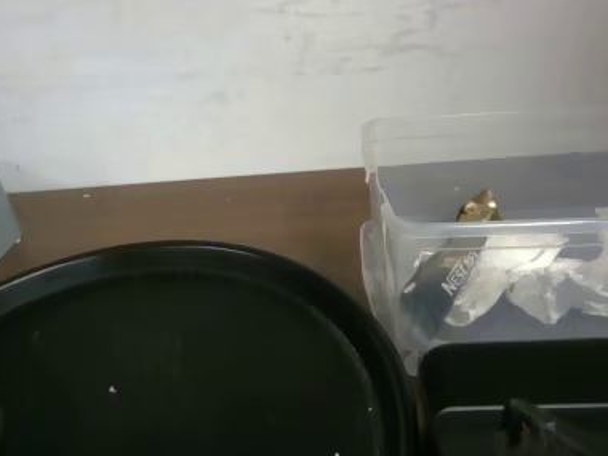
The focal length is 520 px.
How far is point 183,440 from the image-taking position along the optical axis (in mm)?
287

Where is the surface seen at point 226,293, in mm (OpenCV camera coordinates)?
(-63, 52, 410)

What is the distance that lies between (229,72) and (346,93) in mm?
131

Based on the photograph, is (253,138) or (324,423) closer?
(324,423)

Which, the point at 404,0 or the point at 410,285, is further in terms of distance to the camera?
the point at 404,0

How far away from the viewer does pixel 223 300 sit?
40.1cm

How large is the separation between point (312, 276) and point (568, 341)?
0.171m

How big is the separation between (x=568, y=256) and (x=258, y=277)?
0.719ft

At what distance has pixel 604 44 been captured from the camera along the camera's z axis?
1.873ft

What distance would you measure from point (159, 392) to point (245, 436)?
67 millimetres

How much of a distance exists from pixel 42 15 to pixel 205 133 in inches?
8.46

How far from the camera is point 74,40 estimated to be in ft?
1.781

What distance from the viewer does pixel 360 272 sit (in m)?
0.439

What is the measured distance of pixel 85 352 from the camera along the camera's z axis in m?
0.355

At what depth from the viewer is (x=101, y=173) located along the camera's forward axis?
61.8 cm

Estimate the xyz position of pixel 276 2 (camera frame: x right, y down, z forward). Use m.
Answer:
(-0.030, -0.232, 0.535)

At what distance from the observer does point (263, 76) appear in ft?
1.872

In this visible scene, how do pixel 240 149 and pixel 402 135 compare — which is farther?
pixel 240 149

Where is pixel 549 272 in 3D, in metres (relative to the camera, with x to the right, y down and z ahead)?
(0.134, 0.025, 0.301)

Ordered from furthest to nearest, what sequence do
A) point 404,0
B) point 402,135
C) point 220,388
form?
point 404,0 > point 402,135 > point 220,388

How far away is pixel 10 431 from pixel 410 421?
23.5cm

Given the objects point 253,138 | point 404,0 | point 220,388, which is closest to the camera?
point 220,388

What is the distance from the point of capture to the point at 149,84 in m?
0.569
